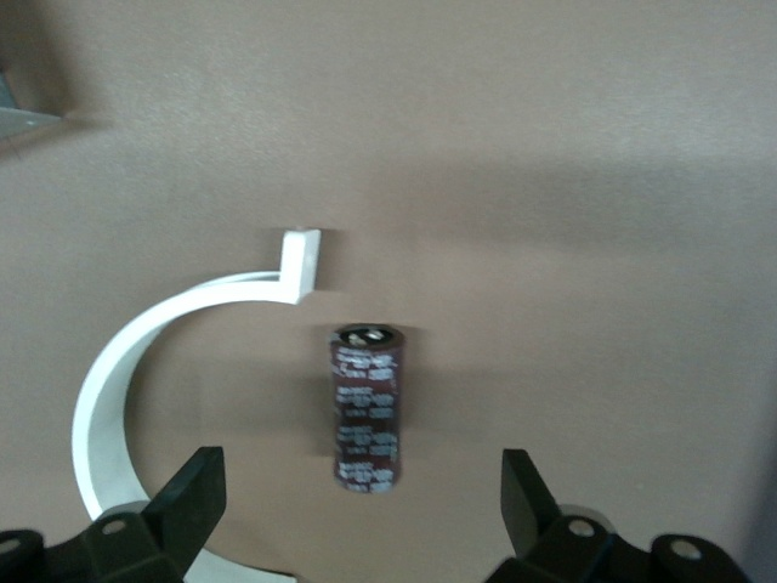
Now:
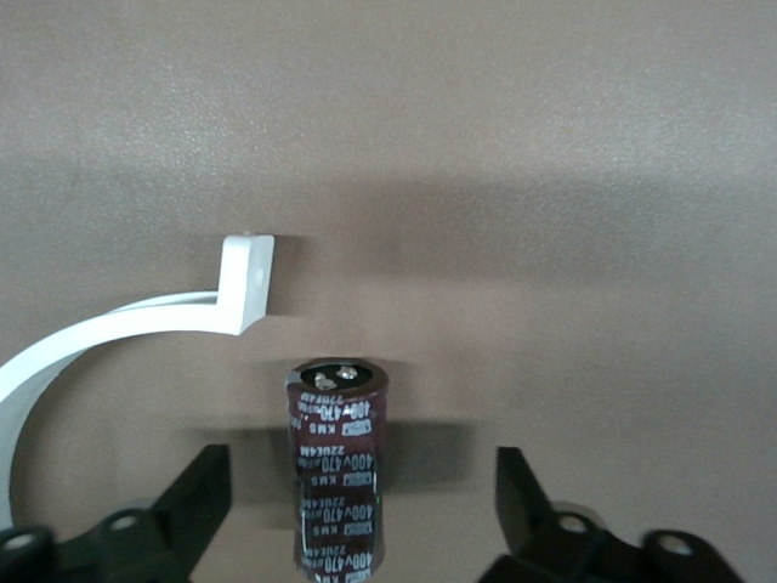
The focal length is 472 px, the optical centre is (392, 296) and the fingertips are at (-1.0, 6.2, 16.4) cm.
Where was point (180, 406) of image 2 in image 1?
[249, 356]
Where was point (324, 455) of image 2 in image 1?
[356, 394]
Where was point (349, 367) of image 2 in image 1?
[376, 330]
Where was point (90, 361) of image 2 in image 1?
[182, 323]
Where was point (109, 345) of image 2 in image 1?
[197, 312]
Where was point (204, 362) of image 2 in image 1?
[267, 324]
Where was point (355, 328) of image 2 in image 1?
[383, 300]
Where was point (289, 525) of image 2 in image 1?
[329, 452]
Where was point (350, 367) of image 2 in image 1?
[377, 330]
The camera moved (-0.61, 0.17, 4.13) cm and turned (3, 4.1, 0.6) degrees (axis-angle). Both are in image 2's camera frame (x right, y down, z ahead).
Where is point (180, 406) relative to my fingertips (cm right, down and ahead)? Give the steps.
In image 1: (249, 356)
Lens distortion: small
Corrected for the turn = (249, 356) rotated by (-3, -4.1, -0.6) degrees = (211, 385)
Parallax in x = 211 - 180 = 31 px
Pixels from centre = 211 - 392 = -181 px
Depth = (focal length · move right - pixels from centre · move ahead) / parallax = (472 · (-0.61) - (-181) · 4.13) / 31 = (-287.92 - (-747.53)) / 31 = 459.61 / 31 = 14.8 cm
Right of the camera = (x - centre x) · depth / focal length = (180 - 392) · 14.8 / 472 = -6.6 cm
Down from the camera = (y - centre y) · depth / focal length = (406 - 296) · 14.8 / 472 = 3.4 cm
Offset = (right, down, depth) - fingertips = (-6.6, 3.4, 14.8) - (-1.0, 6.2, 16.4) = (-5.6, -2.8, -1.6) cm
Between the fingers? no
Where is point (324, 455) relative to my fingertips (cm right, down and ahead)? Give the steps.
In image 1: (356, 394)
Lens distortion: small
Corrected for the turn = (356, 394) rotated by (-3, -4.1, -0.6) degrees = (322, 422)
Parallax in y = 422 - 455 = -33 px
Pixels from centre = 422 - 296 = 126 px
Depth = (focal length · move down - pixels from centre · move ahead) / parallax = (472 · 0.17 - 126 · 4.13) / (-33) = (80.24 - 520.38) / (-33) = -440.14 / (-33) = 13.3 cm
Right of the camera = (x - centre x) · depth / focal length = (324 - 392) · 13.3 / 472 = -1.9 cm
Down from the camera = (y - centre y) · depth / focal length = (455 - 296) · 13.3 / 472 = 4.5 cm
Offset = (right, down, depth) - fingertips = (-1.9, 4.5, 13.3) - (-1.0, 6.2, 16.4) = (-0.9, -1.7, -3.1) cm
Between the fingers? no
